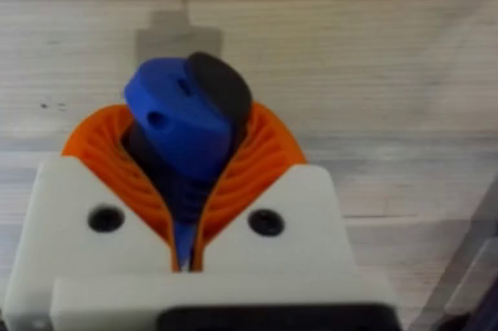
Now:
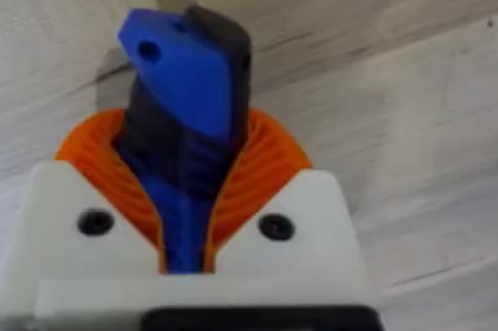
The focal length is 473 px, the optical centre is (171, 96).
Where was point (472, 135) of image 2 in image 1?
[459, 103]
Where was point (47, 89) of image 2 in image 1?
out of view
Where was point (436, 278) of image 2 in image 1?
[371, 221]
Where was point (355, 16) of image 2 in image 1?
out of view
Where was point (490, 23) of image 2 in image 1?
out of view
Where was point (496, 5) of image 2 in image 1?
out of view
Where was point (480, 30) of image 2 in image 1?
out of view
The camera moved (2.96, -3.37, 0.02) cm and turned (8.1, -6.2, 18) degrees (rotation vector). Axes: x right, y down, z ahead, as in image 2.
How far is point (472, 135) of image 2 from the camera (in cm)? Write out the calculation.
Same point in image 1: (459, 103)
Lens distortion: small
Corrected for the turn = (459, 103) rotated by (-8.1, 6.2, -18) degrees = (531, 67)
Disparity in y = 67 - 135 = -68 px
Pixels from centre = 67 - 96 = -29 px
Depth = (focal length · move down - pixels from centre · move ahead) / disparity = (473 · (-3.37) - (-29) · 0.02) / (-68) = (-1594.01 - (-0.58)) / (-68) = -1593.43 / (-68) = 23.4 cm
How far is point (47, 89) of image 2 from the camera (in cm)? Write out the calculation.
Same point in image 1: out of view, so can't triangulate
Depth by eye ≈ 21.8 cm
